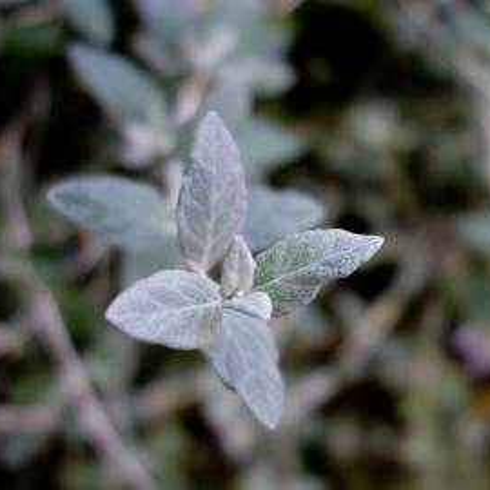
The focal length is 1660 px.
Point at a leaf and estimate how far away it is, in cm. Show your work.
Location: (211, 196)
Edges: (204, 269), (218, 117)
Apparent span = sqrt((218 - 204)^2 + (269 - 117)^2) = 153 px
True span ≈ 2.2 cm
Depth = focal length * true span / apparent span = 1660 * 2.2 / 153 = 23.9 cm
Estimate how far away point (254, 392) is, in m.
0.231
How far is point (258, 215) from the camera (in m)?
0.275
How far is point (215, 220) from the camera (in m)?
0.241
